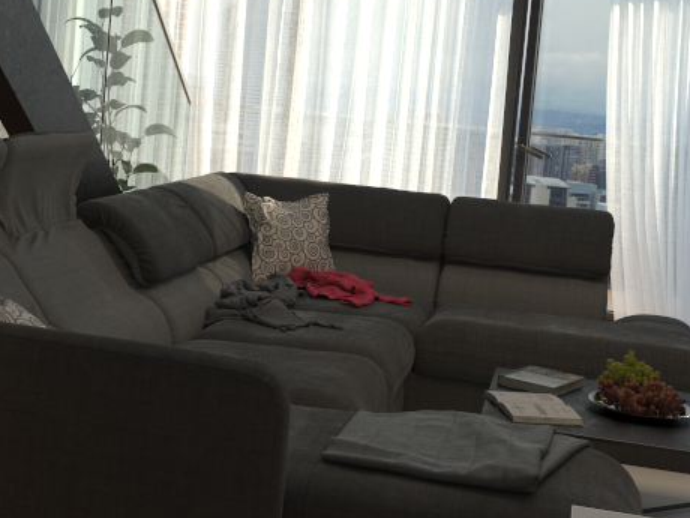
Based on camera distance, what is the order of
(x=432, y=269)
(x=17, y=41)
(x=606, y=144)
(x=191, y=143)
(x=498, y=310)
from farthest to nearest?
1. (x=191, y=143)
2. (x=606, y=144)
3. (x=432, y=269)
4. (x=498, y=310)
5. (x=17, y=41)

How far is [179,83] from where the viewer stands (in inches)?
214

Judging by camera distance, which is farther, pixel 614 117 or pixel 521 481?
pixel 614 117

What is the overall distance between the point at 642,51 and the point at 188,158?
7.96ft

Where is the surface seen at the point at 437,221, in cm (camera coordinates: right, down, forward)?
(37, -15, 534)

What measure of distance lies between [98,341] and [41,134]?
1.18m

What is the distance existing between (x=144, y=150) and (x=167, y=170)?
32 cm

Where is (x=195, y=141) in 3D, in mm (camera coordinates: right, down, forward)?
(-811, -634, 7168)

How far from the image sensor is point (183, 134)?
18.4ft

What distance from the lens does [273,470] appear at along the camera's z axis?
262 cm

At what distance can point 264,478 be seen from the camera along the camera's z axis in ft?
8.56

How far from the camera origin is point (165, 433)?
262 cm

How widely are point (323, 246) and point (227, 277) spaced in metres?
0.57

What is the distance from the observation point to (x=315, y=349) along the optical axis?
405 cm

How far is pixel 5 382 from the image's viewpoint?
2673mm

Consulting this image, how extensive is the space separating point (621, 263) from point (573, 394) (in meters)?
2.67

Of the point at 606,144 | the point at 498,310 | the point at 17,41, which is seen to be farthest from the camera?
the point at 606,144

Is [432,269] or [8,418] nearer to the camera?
[8,418]

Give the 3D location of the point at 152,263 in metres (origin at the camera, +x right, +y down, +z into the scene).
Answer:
(-0.59, 0.01, 4.08)

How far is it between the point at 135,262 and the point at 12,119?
0.58m

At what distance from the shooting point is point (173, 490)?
8.63 ft

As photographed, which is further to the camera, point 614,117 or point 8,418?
point 614,117

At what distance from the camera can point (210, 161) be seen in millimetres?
7139
